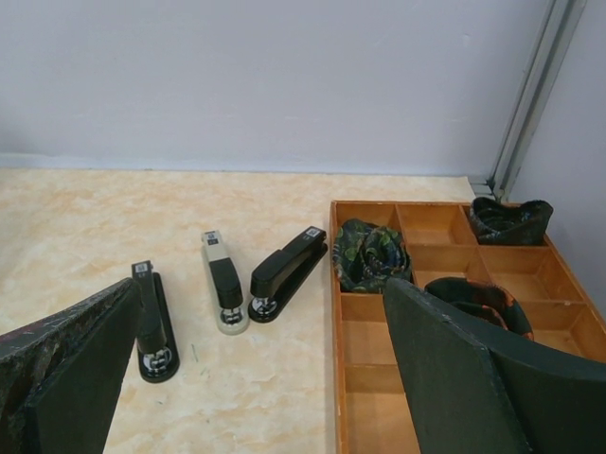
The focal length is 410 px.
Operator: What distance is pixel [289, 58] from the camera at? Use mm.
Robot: 635 millimetres
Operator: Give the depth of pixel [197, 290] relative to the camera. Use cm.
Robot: 50.5 centimetres
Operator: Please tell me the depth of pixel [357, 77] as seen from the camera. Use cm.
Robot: 65.0 centimetres
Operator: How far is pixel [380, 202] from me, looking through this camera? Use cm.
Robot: 57.0 centimetres
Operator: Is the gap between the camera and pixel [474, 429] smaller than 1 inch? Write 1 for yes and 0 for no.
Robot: 0
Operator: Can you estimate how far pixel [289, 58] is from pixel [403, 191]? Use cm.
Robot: 27.9 centimetres
